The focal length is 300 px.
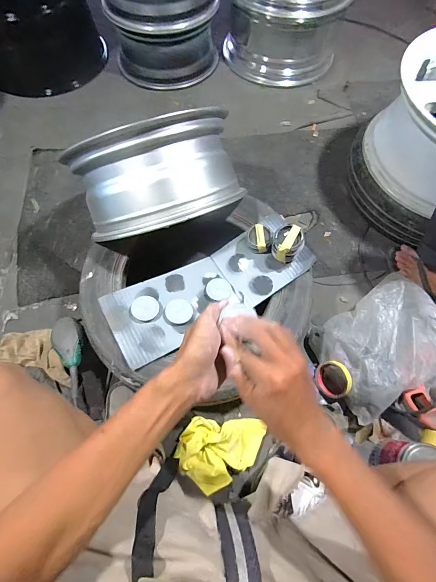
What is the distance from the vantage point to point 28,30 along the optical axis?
1.120m

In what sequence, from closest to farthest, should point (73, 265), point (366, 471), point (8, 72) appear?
1. point (366, 471)
2. point (73, 265)
3. point (8, 72)

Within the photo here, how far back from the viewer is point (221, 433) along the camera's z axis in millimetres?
690

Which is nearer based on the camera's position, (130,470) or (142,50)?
(130,470)

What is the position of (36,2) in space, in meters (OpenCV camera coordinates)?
(-0.641, -1.018, 1.073)

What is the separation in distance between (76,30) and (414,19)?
143.1cm

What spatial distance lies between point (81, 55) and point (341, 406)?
1.595 metres

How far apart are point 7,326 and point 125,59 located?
3.742ft

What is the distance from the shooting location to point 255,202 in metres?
0.774

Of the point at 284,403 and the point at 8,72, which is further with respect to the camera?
the point at 8,72

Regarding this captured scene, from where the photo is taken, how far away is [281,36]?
117.8cm

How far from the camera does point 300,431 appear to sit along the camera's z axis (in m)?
0.321

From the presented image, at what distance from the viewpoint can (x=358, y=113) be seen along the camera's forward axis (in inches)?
43.46

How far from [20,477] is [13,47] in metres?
1.471

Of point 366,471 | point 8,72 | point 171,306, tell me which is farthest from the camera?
point 8,72

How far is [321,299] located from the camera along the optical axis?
0.859 metres

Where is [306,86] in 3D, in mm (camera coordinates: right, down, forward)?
(357, -829, 1233)

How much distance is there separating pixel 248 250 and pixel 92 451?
1.770 feet

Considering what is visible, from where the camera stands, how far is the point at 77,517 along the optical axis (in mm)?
292

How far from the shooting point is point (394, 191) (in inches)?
32.75

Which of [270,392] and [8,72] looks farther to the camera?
[8,72]

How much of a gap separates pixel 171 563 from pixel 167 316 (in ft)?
1.352

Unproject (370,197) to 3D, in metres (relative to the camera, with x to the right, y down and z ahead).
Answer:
(0.442, -0.270, 0.880)
